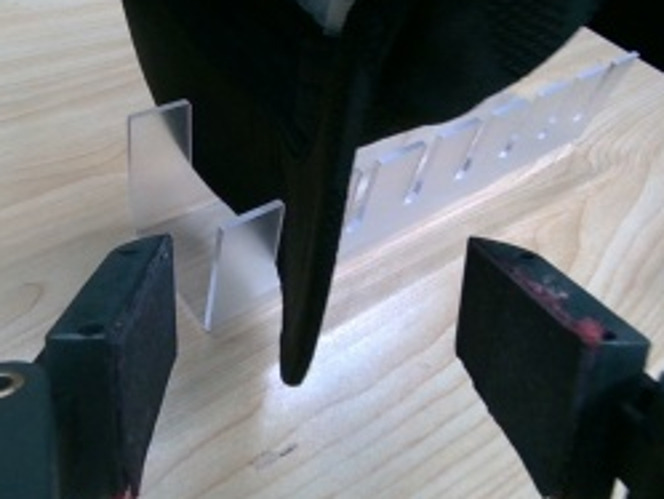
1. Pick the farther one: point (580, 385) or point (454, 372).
point (454, 372)
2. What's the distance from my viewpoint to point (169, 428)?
roughly 8.3 in
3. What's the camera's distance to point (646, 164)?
roughly 16.1 in
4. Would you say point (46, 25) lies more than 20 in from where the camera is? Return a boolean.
false
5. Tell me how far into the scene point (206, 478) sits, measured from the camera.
roughly 8.0 in
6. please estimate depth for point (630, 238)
roughly 13.8 in
